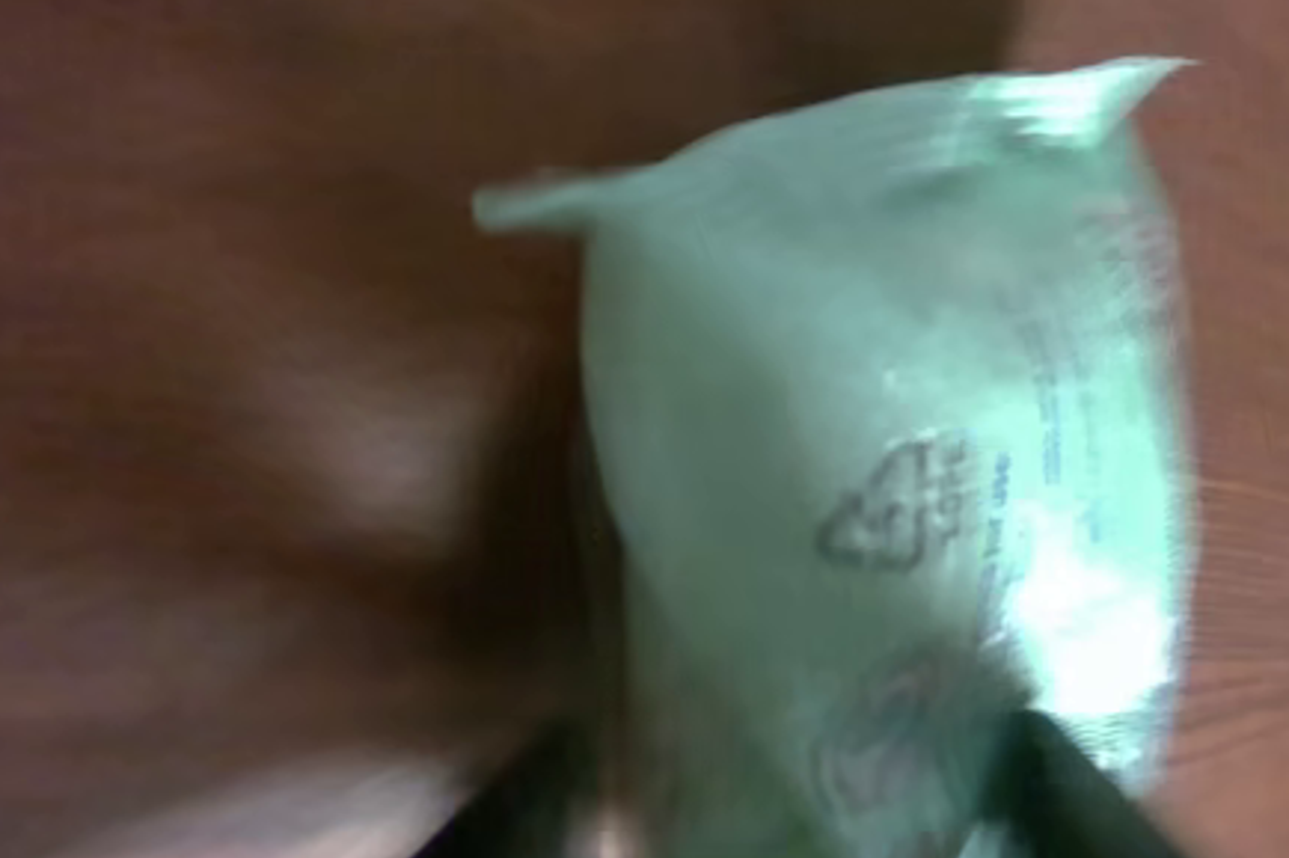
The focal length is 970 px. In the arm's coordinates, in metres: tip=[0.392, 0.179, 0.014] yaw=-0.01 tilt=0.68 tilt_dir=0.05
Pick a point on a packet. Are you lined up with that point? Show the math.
Packet: at (883, 390)
Where the gripper would land if lowered straight down: (776, 765)
Error right in the image ≈ 0.008 m
Error up in the image ≈ 0.039 m
Image right, in the arm's axes = (cos(yaw), sin(yaw)) = (cos(-0.01), sin(-0.01)) = (1.000, -0.010)
Image up, in the arm's axes = (-sin(yaw), cos(yaw)) = (0.010, 1.000)
Move = error right × image right + error up × image up = 0.008 × (1.000, -0.010) + 0.039 × (0.010, 1.000) = (0.008, 0.039) m
Target = tip + move = (0.392, 0.179) + (0.008, 0.039) = (0.400, 0.218) m
Distance to move = √(0.008² + 0.039²) = 0.040 m
Lined up (within 0.02 m)? 0.040 ≥ 0.02, so no
